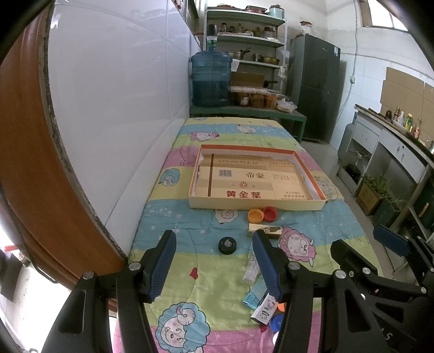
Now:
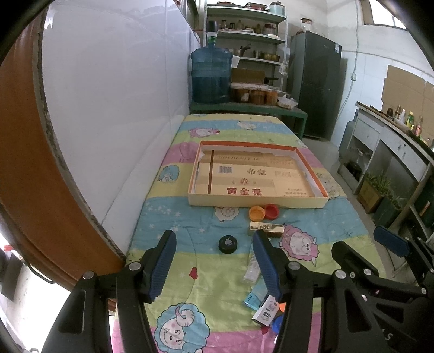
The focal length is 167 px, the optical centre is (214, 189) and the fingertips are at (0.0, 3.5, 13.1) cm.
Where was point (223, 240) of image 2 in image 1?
[223, 241]
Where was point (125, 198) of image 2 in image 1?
[127, 200]
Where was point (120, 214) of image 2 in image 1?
[122, 216]
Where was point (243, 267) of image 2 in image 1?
[243, 268]
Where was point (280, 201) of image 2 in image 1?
[279, 203]
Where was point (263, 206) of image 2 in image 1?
[262, 208]
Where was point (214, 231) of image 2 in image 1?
[214, 233]
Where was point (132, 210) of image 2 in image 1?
[134, 211]
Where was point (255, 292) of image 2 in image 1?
[254, 291]
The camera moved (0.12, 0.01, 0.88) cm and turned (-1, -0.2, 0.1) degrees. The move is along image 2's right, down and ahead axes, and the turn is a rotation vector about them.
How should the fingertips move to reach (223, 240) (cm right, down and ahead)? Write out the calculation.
In image 1: (223, 241)
Lens distortion: small
Corrected for the turn = (223, 241) rotated by (1, 0.2, -0.1) degrees = (224, 238)
Disparity in y = 238 − 240 = -2 px, too small to triangulate
Estimated depth ≈ 25.7 cm
Right of the camera ≈ 1.4 cm
Down from the camera ≈ 8.1 cm
From the fingertips = (right, down, depth) − fingertips = (1.4, 8.1, 25.7) − (0.0, 3.5, 13.1) = (1.4, 4.6, 12.6) cm
If I closed now, would that point be between the fingertips? no
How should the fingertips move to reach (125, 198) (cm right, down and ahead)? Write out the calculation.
In image 1: (127, 200)
Lens distortion: too large to triangulate
Estimated depth ≈ 25.5 cm
Right of the camera ≈ -15.3 cm
Down from the camera ≈ 1.6 cm
From the fingertips = (right, down, depth) − fingertips = (-15.3, 1.6, 25.5) − (0.0, 3.5, 13.1) = (-15.3, -1.9, 12.4) cm
If I closed now, would that point be between the fingertips? no
